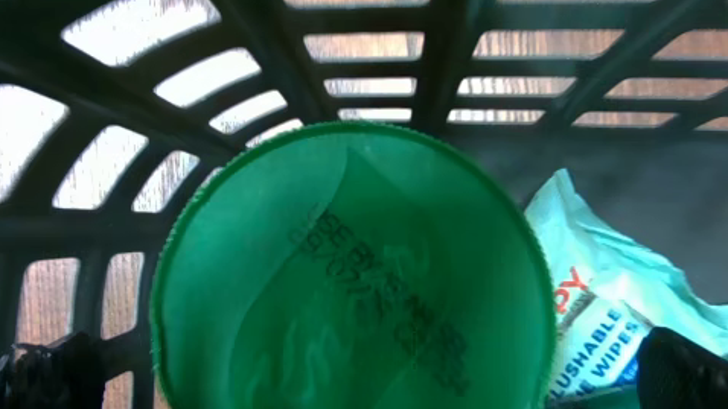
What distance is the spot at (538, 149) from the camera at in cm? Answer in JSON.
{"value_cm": 16.0}

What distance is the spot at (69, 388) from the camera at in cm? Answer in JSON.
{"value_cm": 8.6}

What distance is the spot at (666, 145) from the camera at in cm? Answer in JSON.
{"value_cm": 15.6}

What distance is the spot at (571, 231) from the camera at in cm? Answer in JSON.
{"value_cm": 15.0}

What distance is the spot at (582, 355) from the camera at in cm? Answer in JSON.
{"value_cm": 14.2}

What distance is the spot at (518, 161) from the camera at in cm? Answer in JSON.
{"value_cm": 16.0}

